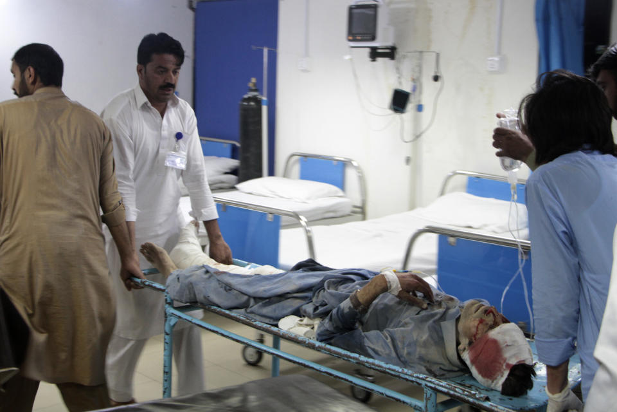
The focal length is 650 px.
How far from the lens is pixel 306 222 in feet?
12.2

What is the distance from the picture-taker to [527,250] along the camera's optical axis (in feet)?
9.13

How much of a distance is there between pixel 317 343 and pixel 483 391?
1.74 ft

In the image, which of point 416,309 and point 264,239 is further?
point 264,239

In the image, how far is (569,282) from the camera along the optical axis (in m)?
1.59

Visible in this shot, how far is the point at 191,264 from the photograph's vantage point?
2.96 metres

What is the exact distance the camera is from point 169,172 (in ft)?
9.95

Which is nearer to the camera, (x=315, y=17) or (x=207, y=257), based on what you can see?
(x=207, y=257)

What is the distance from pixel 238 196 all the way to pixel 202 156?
2246 mm

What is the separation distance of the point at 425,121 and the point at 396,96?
346mm

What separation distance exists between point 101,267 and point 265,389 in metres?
1.34

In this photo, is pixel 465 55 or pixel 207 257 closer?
pixel 207 257

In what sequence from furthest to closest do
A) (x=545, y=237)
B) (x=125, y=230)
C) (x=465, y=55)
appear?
(x=465, y=55)
(x=125, y=230)
(x=545, y=237)

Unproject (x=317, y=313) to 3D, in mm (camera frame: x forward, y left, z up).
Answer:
(2291, -30, -376)

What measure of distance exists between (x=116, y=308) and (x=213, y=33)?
4933mm

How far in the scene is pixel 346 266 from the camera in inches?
152

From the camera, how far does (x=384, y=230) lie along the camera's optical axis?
15.5ft

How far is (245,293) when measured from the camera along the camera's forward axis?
245cm

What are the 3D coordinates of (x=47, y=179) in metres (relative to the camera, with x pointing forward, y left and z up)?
(2.37, 0.95, 0.09)

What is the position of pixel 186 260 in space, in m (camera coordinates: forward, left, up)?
(2.98, 0.56, -0.25)

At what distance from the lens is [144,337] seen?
9.83 feet

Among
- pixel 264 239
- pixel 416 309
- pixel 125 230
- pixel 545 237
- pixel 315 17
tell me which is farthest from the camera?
pixel 315 17

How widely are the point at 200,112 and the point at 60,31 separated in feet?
5.51
